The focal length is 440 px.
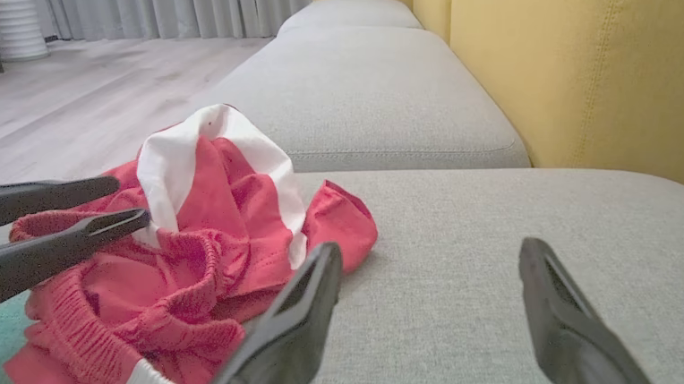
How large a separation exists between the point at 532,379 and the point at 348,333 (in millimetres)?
100

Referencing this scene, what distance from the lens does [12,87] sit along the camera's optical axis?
2.456m

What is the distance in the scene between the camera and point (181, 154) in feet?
0.888

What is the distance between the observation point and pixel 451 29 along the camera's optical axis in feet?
4.865

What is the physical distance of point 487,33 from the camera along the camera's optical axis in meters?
0.973

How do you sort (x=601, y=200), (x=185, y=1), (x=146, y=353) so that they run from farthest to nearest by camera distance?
1. (x=185, y=1)
2. (x=601, y=200)
3. (x=146, y=353)

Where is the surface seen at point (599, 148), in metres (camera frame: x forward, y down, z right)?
(0.546, -0.061, 0.342)

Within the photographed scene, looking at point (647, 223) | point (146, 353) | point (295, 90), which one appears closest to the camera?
point (146, 353)

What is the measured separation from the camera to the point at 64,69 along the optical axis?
2.771m

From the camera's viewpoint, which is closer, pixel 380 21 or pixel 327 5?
pixel 380 21

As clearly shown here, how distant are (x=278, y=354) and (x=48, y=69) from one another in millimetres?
3218

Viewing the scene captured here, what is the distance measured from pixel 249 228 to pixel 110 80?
101.15 inches

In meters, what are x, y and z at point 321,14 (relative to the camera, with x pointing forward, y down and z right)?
(1.947, -0.744, -0.076)

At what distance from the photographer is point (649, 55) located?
0.479 meters

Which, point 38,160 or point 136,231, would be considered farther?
point 38,160

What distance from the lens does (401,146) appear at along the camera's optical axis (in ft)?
2.012

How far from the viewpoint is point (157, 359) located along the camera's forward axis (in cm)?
20.1

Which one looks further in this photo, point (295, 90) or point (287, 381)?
point (295, 90)

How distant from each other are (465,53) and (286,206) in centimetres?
106.1

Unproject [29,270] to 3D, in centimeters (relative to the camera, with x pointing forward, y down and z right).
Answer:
(21.0, 3.4, -13.2)

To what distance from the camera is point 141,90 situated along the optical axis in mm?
2297

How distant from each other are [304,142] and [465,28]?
836 mm

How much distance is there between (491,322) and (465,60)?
1.109 meters
